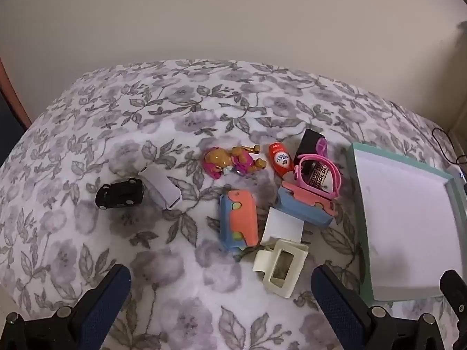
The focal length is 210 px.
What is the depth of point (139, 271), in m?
0.230
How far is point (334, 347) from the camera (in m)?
0.172
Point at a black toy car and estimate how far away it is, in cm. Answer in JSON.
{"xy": [127, 193], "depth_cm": 25.3}
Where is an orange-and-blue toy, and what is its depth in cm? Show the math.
Position in the image: (238, 213)
Edges: (220, 221), (257, 219)
Apparent size = √((257 - 220)² + (221 - 219)²) = 37 px
Physical size ≈ 4.1 cm
Distance = focal length × physical size / apparent size = 210 × 4.1 / 37 = 23.3 cm
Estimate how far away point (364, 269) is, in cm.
19.4
